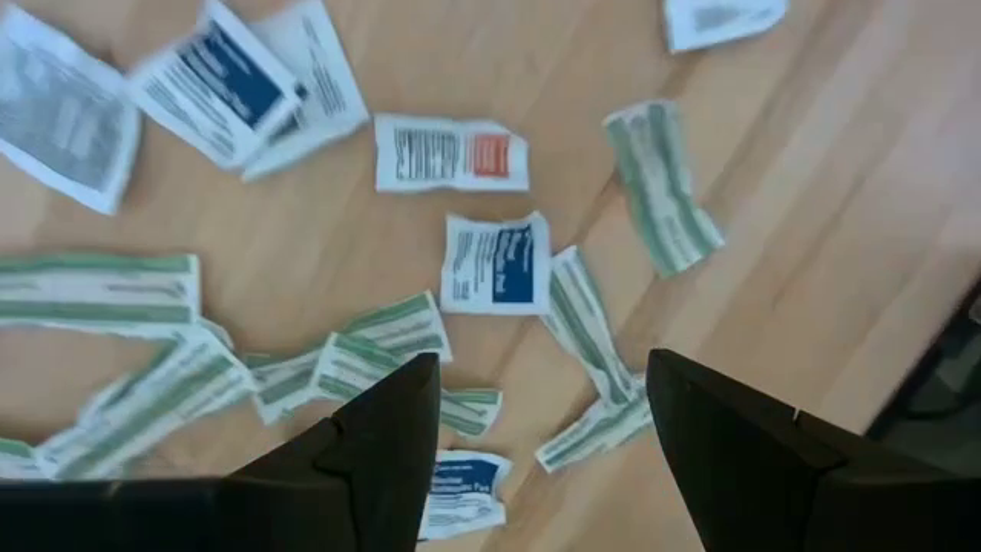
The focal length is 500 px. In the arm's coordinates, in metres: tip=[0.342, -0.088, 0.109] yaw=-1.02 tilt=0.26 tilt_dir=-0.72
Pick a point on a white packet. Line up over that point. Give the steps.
White packet: at (497, 262)
Spot straight below the gripper: (455, 258)
Gap right in the image ~ 0.019 m
Gap up in the image ~ -0.003 m
Image right, in the arm's axes = (cos(yaw), sin(yaw)) = (cos(-1.02), sin(-1.02)) = (0.523, -0.852)
Image up, in the arm's axes = (-sin(yaw), cos(yaw)) = (0.852, 0.523)
Move = gap right * image right + gap up * image up = 0.019 * (0.523, -0.852) + (-0.003) * (0.852, 0.523) = (0.007, -0.018) m
Target = tip + move = (0.342, -0.088) + (0.007, -0.018) = (0.349, -0.106) m
Length of the move = sqrt(0.007**2 + (-0.018)**2) = 0.019 m
Lined up already (within 0.02 m)? 0.019 < 0.02, so yes
